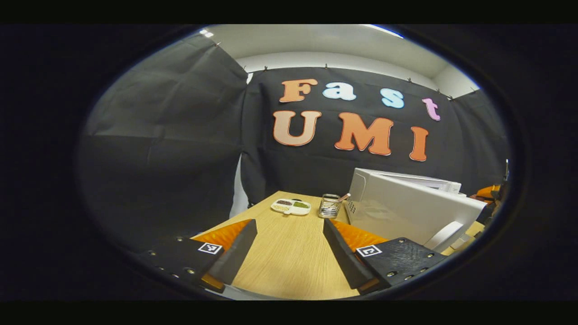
I want to know how far pixel (238, 188) is from the camera. Round it. 111 cm.
How far is pixel (332, 152) from me, looking through this camera? Round it. 86 cm.
depth of pixel (304, 170)
Round it. 92 cm.
Depth reading at pixel (210, 173)? Round it. 83 cm.
